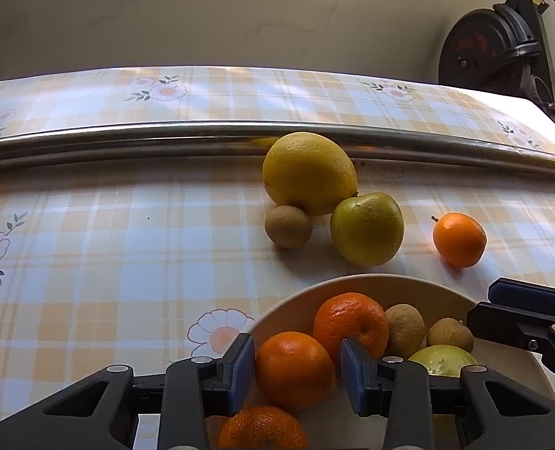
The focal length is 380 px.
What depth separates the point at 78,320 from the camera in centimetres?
19.2

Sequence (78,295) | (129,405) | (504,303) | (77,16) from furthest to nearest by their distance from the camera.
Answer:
(77,16) → (78,295) → (504,303) → (129,405)

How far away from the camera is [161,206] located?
258 mm

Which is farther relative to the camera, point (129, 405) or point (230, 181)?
point (230, 181)

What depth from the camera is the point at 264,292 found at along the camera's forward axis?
0.730 feet

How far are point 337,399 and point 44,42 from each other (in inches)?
60.33

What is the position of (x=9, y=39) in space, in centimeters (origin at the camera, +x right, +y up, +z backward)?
(-102.5, 72.8, -106.4)

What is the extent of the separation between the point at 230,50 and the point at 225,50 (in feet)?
0.07

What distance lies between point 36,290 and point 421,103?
0.44 metres

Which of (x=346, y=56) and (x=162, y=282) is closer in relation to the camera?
(x=162, y=282)

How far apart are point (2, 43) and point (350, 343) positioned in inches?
63.86

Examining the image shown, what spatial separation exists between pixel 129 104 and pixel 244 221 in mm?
192

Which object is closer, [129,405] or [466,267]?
[129,405]

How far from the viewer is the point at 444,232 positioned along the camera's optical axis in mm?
246

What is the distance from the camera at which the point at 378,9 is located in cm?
126.5

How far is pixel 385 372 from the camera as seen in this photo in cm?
10.1

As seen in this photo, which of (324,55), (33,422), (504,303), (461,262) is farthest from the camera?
(324,55)

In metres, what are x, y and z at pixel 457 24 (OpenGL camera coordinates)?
(0.668, 0.780, -1.194)

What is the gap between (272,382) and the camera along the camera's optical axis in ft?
0.50

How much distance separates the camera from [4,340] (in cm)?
17.3

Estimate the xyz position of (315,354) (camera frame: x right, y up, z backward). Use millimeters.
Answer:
(16, -56, -158)

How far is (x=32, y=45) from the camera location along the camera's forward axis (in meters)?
1.11

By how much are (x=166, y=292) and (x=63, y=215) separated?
0.10 meters
